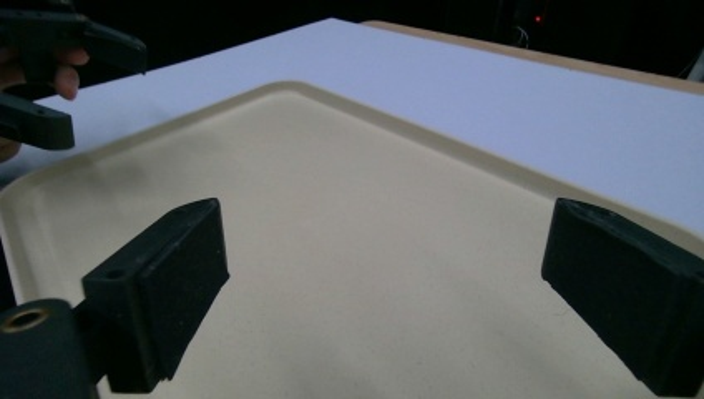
is the camera less than 4 cm away from the spot at (x=591, y=270)
Answer: no
does the spot at (x=356, y=293) sit closer to the lens than the spot at (x=170, y=343) does
Answer: no
How far does the camera sit from the spot at (x=50, y=226)? A rough figure will do.
Answer: 24 cm
i need the depth for the spot at (x=215, y=137)
A rough figure will do.
Answer: 32 cm
Is the distance from the camera to the spot at (x=254, y=263) greater than the distance to the spot at (x=176, y=218)?
Answer: yes
What's the distance between the spot at (x=170, y=343) and the spot at (x=356, y=293)? A rough figure will do.
Answer: 13 cm
